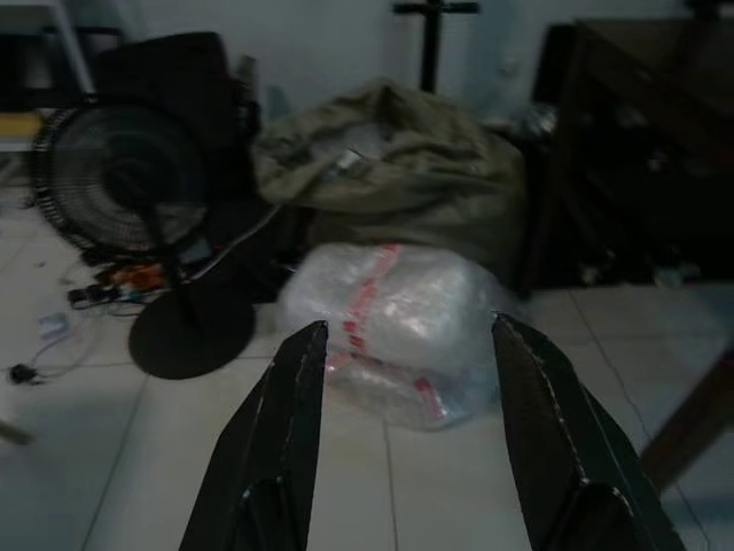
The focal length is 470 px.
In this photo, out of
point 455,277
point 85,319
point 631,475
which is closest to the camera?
point 631,475

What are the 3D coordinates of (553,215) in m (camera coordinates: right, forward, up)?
(0.428, 1.107, 0.139)

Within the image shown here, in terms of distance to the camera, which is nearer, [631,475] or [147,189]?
[631,475]

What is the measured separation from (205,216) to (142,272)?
18.08 inches

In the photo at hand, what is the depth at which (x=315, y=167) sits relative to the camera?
3.117ft

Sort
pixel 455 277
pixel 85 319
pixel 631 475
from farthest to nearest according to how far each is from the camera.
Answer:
pixel 85 319 → pixel 455 277 → pixel 631 475

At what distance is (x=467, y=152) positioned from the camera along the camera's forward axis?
3.514ft

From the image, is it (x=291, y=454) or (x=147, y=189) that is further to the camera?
(x=147, y=189)

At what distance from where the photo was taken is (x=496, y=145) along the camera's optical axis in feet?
3.67

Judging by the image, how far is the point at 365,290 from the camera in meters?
0.91

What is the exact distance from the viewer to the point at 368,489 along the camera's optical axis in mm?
893

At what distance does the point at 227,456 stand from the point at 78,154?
926 millimetres

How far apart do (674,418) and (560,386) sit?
0.70 meters

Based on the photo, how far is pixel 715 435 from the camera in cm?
59.2

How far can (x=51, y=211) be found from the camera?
0.82 m

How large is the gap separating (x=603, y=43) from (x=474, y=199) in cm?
36.5

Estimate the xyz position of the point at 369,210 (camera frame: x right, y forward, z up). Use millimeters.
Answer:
(-6, 965, 130)

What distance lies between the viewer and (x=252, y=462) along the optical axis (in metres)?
0.07

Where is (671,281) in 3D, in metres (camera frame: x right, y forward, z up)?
(0.815, 1.272, -0.022)

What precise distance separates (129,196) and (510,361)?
938mm

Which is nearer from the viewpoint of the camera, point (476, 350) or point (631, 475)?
point (631, 475)

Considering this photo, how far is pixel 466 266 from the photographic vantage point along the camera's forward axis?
92.9 centimetres

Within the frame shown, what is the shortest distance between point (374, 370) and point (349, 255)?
0.794 feet
